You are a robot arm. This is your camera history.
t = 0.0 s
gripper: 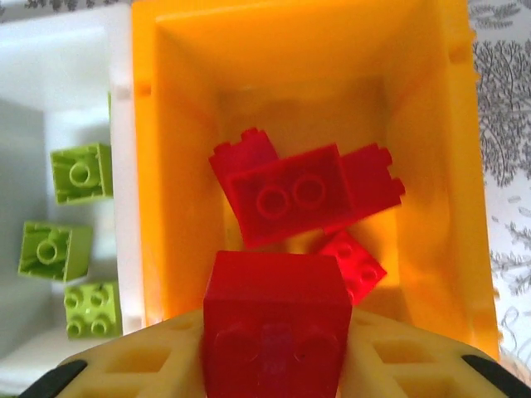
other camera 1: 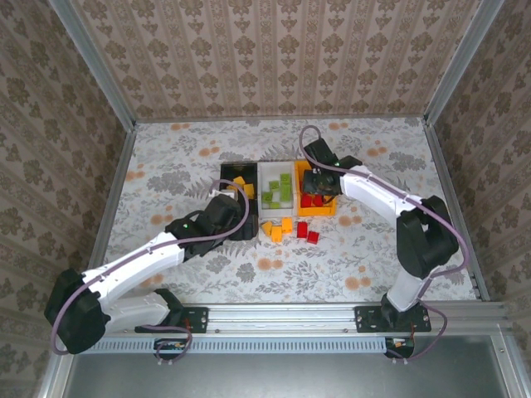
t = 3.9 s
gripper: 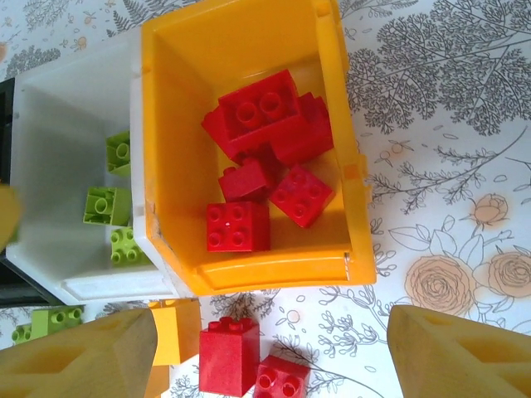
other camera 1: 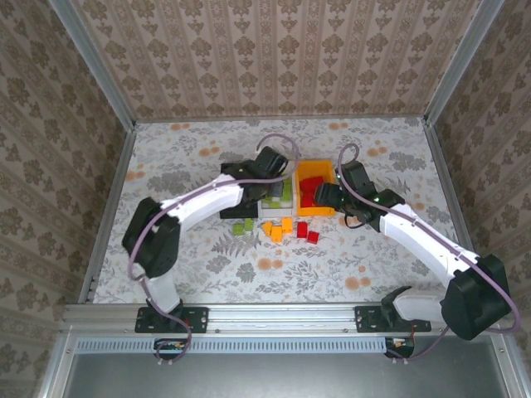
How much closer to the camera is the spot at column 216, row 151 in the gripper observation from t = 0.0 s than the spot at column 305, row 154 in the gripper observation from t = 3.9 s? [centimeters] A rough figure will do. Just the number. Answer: 6
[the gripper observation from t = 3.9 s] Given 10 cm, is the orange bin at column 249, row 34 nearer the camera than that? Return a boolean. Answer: False
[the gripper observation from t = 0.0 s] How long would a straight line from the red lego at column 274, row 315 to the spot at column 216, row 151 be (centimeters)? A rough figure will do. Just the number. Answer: 11
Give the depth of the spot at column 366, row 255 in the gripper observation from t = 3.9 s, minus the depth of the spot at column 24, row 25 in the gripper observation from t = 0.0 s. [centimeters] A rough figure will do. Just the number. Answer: 4
